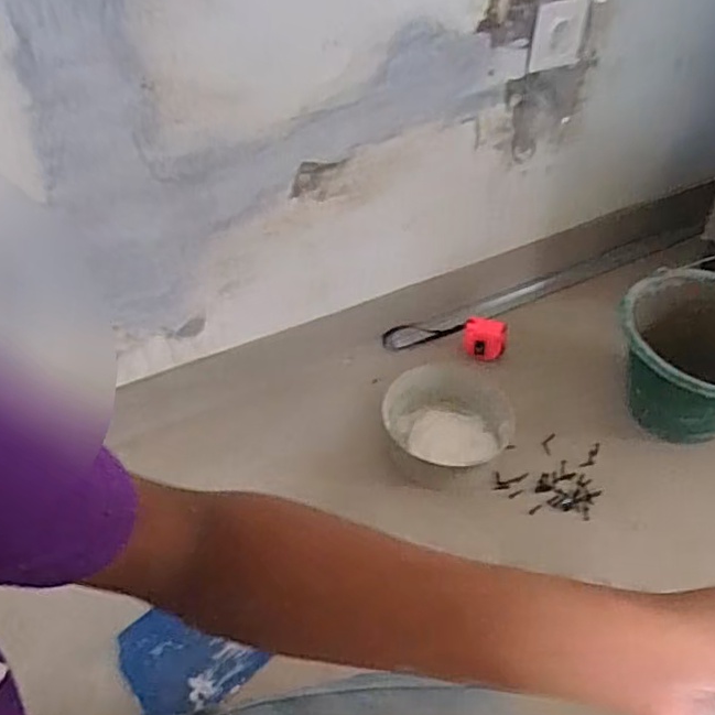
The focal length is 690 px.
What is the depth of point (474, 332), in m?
1.131
